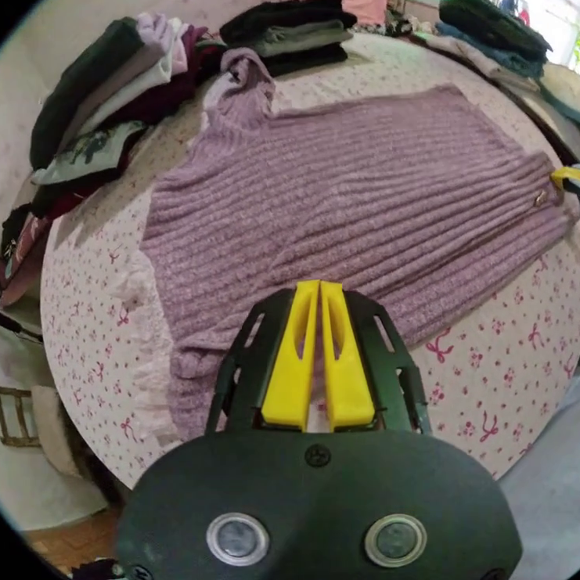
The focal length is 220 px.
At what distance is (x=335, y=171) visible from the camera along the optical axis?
0.220 m

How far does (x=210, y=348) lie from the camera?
0.599 feet

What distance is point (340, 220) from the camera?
174 mm

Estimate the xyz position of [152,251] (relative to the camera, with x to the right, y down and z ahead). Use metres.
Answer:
(-0.154, -0.041, 0.220)

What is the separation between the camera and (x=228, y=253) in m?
0.211

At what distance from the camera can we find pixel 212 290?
0.659 feet

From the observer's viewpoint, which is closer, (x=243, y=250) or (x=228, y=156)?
(x=243, y=250)

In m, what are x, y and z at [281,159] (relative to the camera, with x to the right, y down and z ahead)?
(-0.014, -0.153, 0.234)

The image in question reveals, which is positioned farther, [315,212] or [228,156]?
[228,156]

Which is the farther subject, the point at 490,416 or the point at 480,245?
the point at 480,245

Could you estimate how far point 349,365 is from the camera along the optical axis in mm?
75

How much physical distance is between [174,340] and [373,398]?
7.32 inches

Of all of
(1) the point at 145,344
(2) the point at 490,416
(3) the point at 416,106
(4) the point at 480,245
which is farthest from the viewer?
(3) the point at 416,106

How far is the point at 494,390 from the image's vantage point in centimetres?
13.2

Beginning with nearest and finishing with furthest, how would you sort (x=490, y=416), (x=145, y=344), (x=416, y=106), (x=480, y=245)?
(x=490, y=416) → (x=480, y=245) → (x=145, y=344) → (x=416, y=106)

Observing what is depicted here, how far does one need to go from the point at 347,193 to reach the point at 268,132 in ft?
0.533

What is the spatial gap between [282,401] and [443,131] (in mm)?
363

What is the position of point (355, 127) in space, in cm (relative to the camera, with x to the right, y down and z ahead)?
(8.1, -21.7, 23.6)

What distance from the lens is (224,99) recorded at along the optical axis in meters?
0.317

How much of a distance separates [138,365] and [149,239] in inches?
5.49

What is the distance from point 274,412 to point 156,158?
1.358 ft

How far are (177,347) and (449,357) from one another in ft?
0.801

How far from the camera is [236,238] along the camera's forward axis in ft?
0.697
